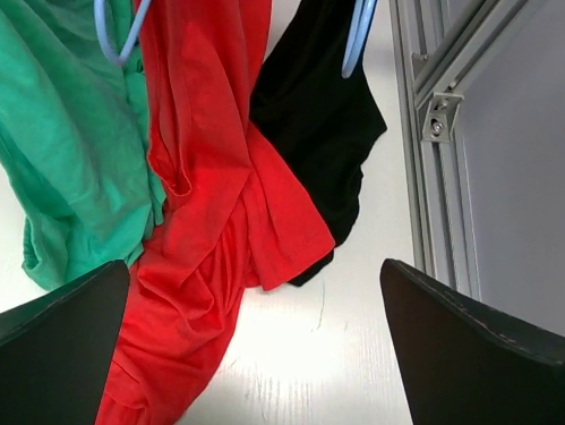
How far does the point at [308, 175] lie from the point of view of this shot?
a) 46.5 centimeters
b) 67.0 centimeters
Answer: a
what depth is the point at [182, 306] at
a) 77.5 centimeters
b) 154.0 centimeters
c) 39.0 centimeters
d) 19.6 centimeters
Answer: c
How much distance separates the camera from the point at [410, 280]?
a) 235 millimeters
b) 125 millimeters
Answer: b
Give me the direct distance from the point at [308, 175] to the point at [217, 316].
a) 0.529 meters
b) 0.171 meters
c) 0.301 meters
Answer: b
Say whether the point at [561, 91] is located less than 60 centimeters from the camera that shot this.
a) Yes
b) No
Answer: a
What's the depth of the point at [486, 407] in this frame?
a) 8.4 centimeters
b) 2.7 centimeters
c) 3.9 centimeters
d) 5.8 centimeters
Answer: a
